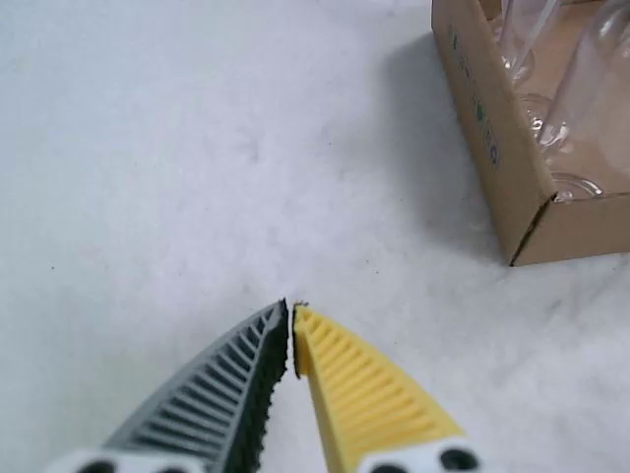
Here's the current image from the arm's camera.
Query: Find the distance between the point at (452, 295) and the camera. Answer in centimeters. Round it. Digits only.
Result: 19
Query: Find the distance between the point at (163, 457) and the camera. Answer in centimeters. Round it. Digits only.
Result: 8
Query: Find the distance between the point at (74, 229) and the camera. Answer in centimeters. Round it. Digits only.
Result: 25
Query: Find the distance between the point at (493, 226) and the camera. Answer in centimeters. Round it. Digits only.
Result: 20
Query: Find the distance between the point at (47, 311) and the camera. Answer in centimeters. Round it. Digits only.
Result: 22
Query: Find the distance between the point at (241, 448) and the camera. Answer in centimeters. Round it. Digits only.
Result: 9
